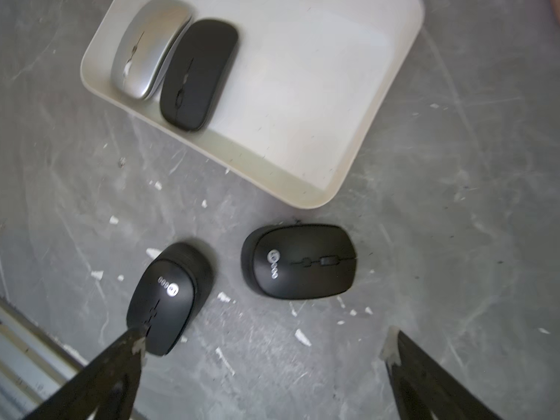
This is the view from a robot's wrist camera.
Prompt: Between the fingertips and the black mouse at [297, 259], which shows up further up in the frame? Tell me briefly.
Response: In the frame, the black mouse at [297, 259] appears further up.

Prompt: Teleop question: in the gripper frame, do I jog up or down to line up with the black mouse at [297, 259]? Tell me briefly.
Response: Go down.

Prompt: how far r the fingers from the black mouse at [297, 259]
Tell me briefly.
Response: It measures 11.8 centimetres.

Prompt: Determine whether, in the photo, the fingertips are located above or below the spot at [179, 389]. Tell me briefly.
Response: In the photo, the fingertips are above the spot at [179, 389].

